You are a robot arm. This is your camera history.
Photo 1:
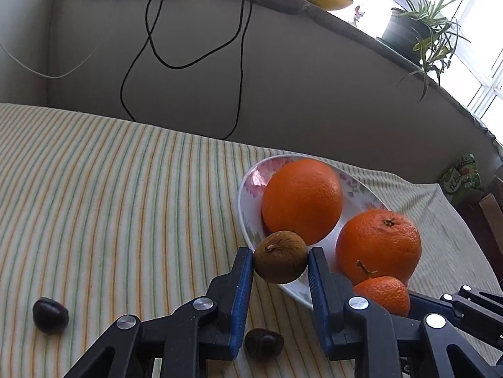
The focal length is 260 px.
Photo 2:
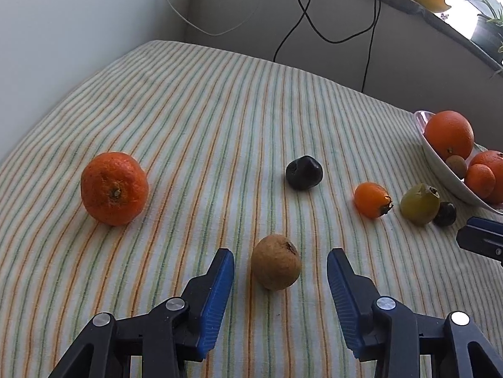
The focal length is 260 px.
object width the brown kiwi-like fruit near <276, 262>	2.5cm
